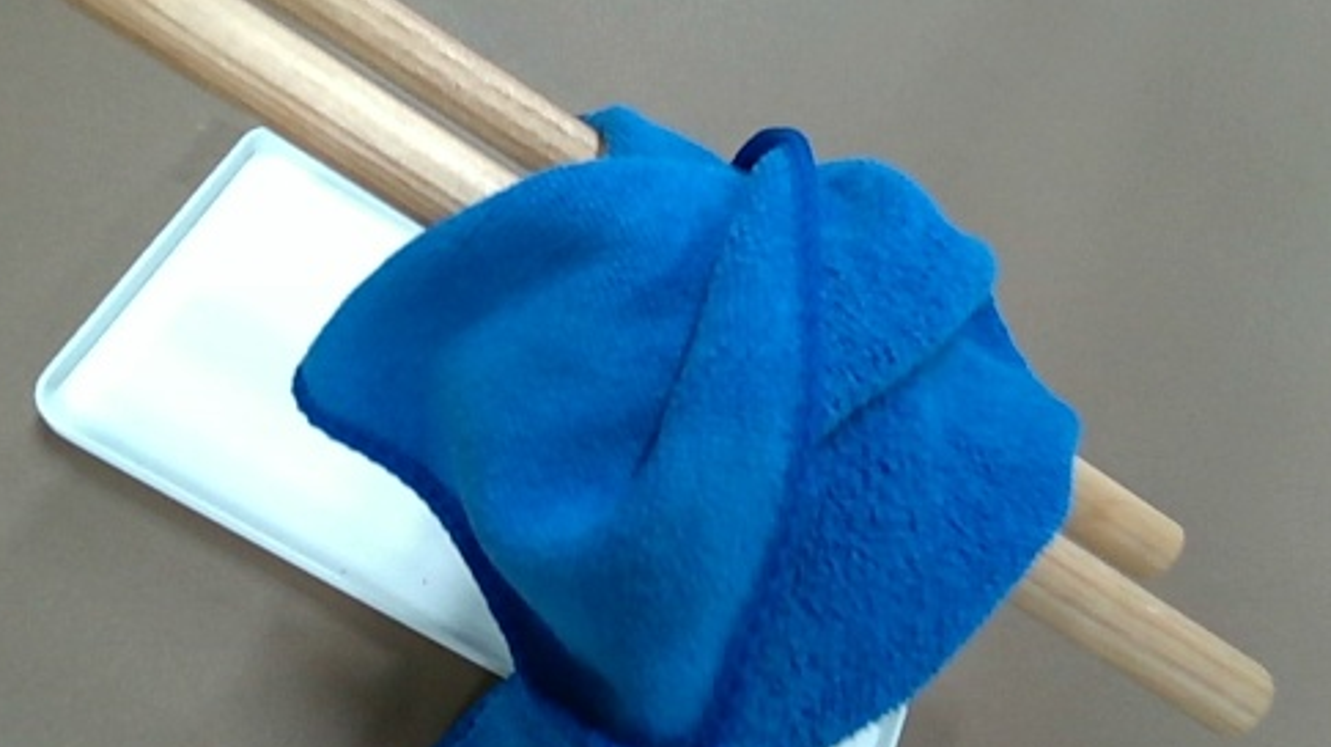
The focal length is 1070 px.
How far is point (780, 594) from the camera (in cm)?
14.7
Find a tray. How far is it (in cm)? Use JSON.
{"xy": [171, 380], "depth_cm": 27.3}
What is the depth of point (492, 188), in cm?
16.4
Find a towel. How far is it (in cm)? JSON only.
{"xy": [728, 432], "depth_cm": 14.0}
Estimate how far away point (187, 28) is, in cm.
15.8
